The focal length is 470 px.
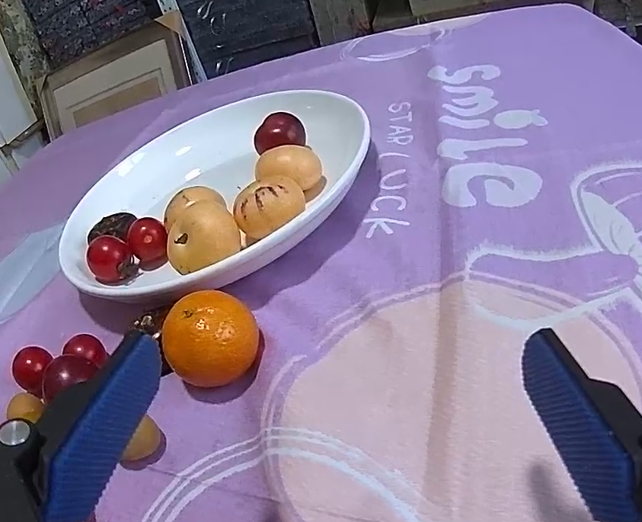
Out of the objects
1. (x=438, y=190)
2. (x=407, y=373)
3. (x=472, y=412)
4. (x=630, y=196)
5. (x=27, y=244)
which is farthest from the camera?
(x=27, y=244)

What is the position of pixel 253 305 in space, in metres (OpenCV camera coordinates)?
(-0.038, 0.026, 0.263)

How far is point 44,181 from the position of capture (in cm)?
60.0

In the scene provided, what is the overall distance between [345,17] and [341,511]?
1339 mm

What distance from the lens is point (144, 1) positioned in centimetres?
127.4

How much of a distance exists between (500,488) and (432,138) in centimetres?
25.9

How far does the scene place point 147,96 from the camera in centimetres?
133.0

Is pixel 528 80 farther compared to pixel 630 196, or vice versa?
pixel 528 80

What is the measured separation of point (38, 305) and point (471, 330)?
328 millimetres

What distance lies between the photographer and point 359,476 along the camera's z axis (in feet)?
0.546

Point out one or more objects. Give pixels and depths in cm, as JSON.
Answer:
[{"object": "white oval plate", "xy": [165, 162], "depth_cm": 42.0}]

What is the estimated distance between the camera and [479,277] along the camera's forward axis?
0.225 metres

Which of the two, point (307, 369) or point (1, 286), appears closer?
point (307, 369)

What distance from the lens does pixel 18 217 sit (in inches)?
20.50

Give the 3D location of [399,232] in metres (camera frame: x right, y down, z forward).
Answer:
(0.046, -0.016, 0.272)

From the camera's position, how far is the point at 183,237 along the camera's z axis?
259mm

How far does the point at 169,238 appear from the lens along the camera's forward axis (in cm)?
26.6

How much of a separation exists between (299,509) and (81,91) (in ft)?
5.195
